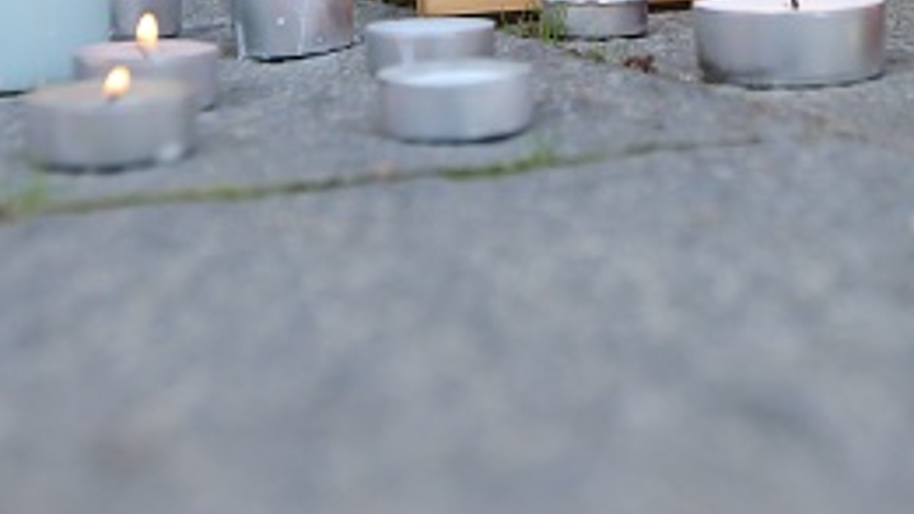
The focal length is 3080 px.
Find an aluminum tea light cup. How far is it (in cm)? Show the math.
Pixel: (789, 36)
Opposite edges: (695, 36), (880, 36)
Span in pixels = 880 - 695 = 185 px
Actual span: about 5.6 cm
Depth = focal length * actual span / span in pixels = 3080 * 5.6 / 185 = 93.2 cm
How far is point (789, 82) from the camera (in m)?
0.935
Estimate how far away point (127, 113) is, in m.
0.829
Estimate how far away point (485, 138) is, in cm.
85.4
